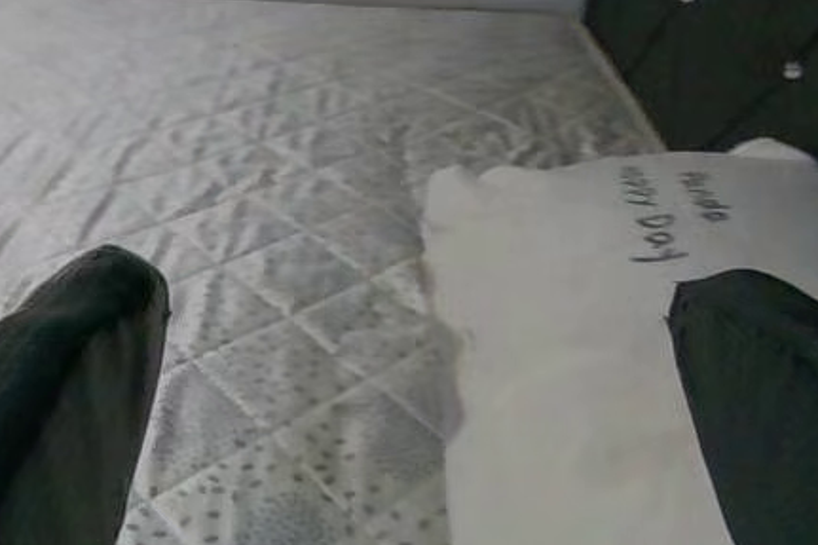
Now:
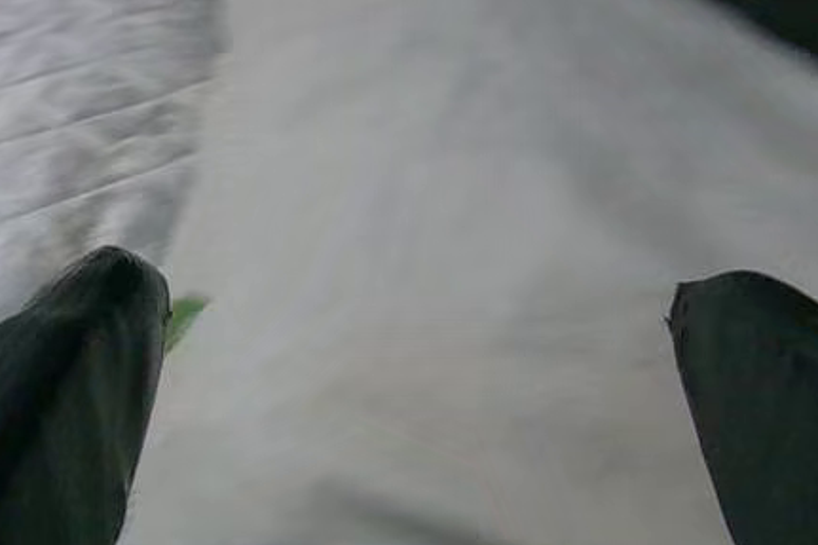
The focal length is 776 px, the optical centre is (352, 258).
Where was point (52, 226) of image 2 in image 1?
[307, 447]
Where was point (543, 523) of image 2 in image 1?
out of view
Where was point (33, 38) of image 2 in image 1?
[241, 198]
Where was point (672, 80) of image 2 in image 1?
out of view
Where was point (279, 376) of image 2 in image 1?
out of view
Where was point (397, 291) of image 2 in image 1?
out of view
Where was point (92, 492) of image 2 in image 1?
on the gripper
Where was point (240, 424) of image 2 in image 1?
out of view
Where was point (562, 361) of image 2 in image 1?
out of view
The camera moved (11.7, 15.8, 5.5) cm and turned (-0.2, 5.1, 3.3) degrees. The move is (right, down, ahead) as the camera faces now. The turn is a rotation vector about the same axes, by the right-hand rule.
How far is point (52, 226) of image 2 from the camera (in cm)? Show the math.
Same point in image 1: (307, 447)
Lens distortion: small
With the camera's turn undone = (307, 447) rotated by (0.2, -5.1, -3.3) degrees = (248, 450)
Parallax in y = 450 - 226 = 224 px
Pixels from centre = 450 - 258 = 192 px
Depth = (focal length * move down - pixels from centre * move ahead) / parallax = (776 * 15.8 - 192 * 5.5) / 224 = (12260.8 - 1056) / 224 = 11204.8 / 224 = 50.0 cm
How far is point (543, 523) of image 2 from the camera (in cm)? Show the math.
Same point in image 1: out of view, so can't triangulate
Estimated depth ~ 19.5 cm
